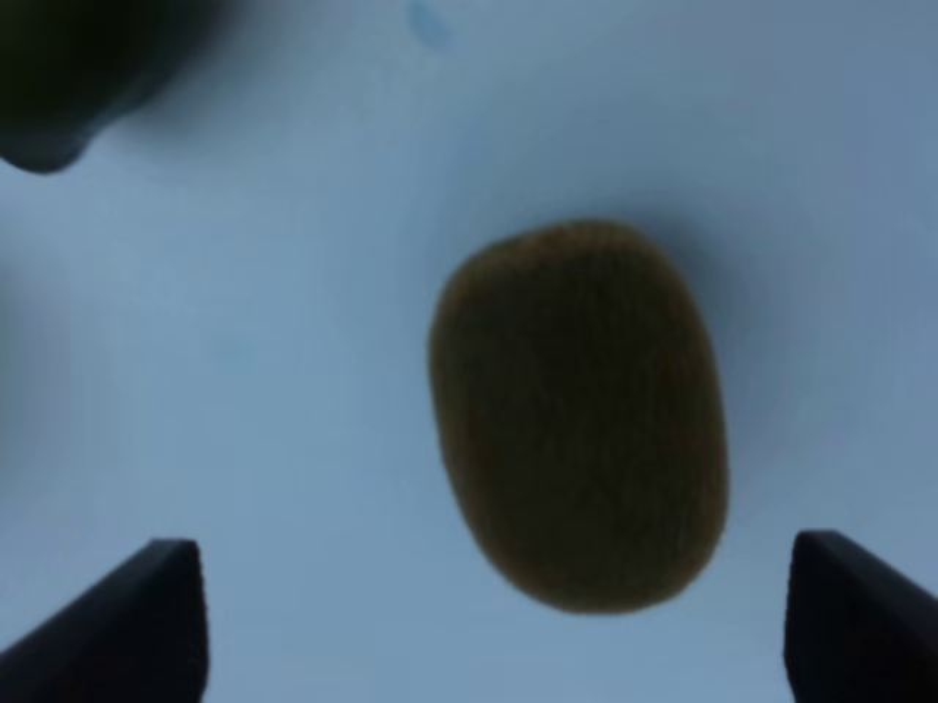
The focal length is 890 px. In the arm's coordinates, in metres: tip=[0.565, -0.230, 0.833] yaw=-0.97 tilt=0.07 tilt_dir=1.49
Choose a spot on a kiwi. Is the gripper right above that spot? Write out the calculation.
Kiwi: pixel (581, 416)
Going straight down, the gripper lands at: (493, 415)
Gap right in the image ≈ 0.017 m
Gap up in the image ≈ 0.002 m
Image right, in the arm's axes = (cos(yaw), sin(yaw)) = (cos(-0.97), sin(-0.97)) = (0.565, -0.825)
Image up, in the arm's axes = (-sin(yaw), cos(yaw)) = (0.825, 0.565)
Move = gap right × image right + gap up × image up = 0.017 × (0.565, -0.825) + 0.002 × (0.825, 0.565) = (0.011, -0.013) m
Target = tip + move = (0.565, -0.230) + (0.011, -0.013) = (0.576, -0.243) m
Length of the move = √(0.011² + (-0.013)²) = 0.017 m
Lined up (within 0.02 m)? 0.017 < 0.02, so yes
